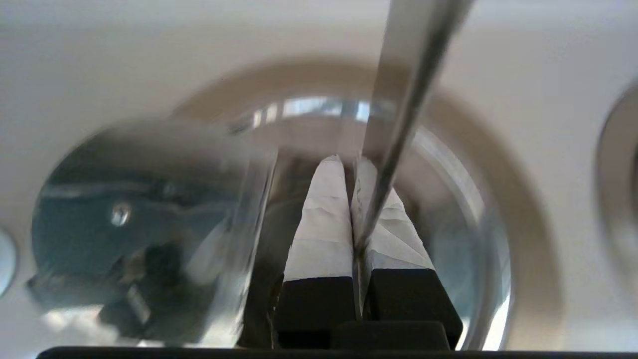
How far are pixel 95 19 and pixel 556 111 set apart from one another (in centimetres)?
40.1

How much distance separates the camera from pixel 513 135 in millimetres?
266

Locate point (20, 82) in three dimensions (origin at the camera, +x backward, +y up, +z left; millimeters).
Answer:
(-263, 84, 245)

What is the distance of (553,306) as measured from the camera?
219mm

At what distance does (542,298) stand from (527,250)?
0.034 metres

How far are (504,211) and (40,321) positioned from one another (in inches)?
12.81

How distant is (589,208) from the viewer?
243mm

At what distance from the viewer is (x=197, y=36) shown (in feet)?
0.933

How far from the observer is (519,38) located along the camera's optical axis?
0.963 feet

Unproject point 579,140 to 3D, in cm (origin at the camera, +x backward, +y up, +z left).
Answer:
(-26.2, 3.6, -21.2)

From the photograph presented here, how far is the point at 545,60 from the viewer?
0.286 meters

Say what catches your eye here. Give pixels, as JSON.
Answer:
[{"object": "rod", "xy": [398, 124]}]

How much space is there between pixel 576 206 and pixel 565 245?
3.3 cm

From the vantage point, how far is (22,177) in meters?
0.236

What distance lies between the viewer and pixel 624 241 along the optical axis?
0.766ft
